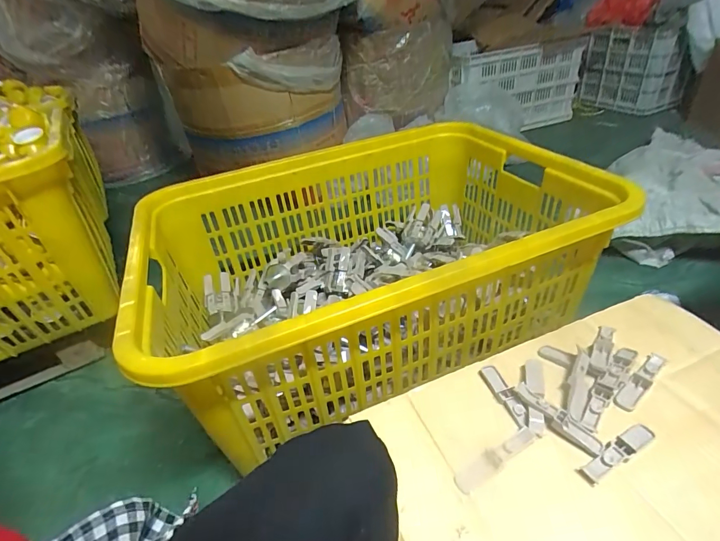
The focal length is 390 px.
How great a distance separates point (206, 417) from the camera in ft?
1.778

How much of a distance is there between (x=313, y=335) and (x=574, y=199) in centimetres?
58.9

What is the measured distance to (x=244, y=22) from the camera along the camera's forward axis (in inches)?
38.96

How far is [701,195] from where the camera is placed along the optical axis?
121.9 cm

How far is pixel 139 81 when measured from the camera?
4.959 feet

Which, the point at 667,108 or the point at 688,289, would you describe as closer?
the point at 688,289

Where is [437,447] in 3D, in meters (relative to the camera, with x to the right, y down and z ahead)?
(0.088, 0.200, 0.446)

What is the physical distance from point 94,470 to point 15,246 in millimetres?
446

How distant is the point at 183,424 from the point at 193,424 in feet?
0.070

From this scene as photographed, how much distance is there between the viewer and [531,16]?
2.304 meters

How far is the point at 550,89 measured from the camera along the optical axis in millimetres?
1969

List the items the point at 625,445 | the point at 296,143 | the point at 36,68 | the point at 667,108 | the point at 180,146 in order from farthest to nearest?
1. the point at 667,108
2. the point at 180,146
3. the point at 36,68
4. the point at 296,143
5. the point at 625,445

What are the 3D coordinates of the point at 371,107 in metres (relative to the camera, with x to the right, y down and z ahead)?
(0.047, -0.671, 1.619)

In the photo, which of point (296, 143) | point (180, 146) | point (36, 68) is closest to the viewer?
point (296, 143)

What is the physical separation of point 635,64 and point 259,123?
1934 mm

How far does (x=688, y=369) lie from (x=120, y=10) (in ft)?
5.649

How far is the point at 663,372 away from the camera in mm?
479

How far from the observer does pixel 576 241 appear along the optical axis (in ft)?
1.868

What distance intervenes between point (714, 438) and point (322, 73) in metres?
1.234

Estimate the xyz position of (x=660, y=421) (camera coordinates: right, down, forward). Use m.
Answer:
(0.329, 0.165, 0.431)

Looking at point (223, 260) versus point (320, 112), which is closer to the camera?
point (223, 260)

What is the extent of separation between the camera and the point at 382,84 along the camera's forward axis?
5.390 ft

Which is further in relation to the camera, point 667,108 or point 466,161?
point 667,108
